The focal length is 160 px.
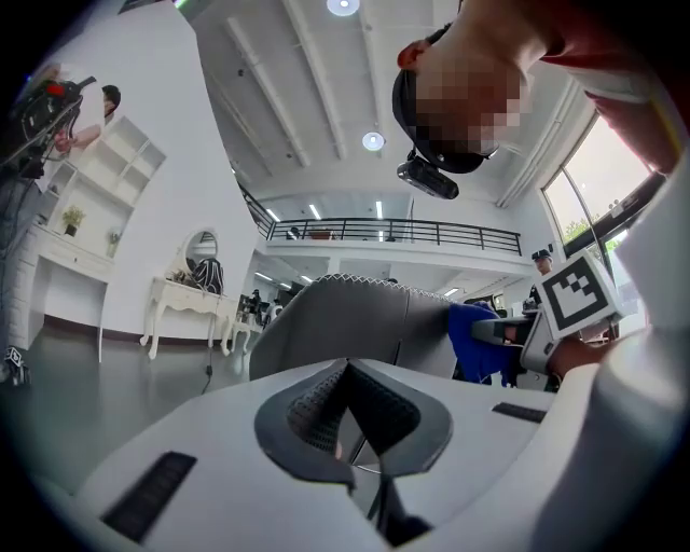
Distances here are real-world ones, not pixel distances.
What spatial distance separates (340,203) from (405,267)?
13.330 feet

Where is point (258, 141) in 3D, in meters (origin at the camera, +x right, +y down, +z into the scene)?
(-3.228, -5.099, 4.614)

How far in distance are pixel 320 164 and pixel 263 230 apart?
342.7cm

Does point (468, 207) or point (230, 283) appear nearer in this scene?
point (230, 283)

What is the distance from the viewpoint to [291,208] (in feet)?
24.054

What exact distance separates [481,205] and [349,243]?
4.576 m

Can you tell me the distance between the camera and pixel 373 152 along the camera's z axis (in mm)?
4908

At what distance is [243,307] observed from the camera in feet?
18.144

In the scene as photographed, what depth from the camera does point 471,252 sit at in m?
3.490

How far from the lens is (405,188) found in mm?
4817

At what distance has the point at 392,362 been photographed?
22.6cm

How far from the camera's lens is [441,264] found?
3689mm

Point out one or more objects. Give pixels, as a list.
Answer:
- point [346, 368]
- white dressing table [185, 303]

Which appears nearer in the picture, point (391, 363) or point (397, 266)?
point (391, 363)

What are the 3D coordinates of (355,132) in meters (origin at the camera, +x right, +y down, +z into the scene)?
(0.337, -4.783, 4.282)

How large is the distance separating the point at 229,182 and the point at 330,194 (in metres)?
4.302

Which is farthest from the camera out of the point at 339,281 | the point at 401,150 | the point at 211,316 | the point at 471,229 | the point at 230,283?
the point at 401,150

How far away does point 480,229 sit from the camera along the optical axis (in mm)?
3802
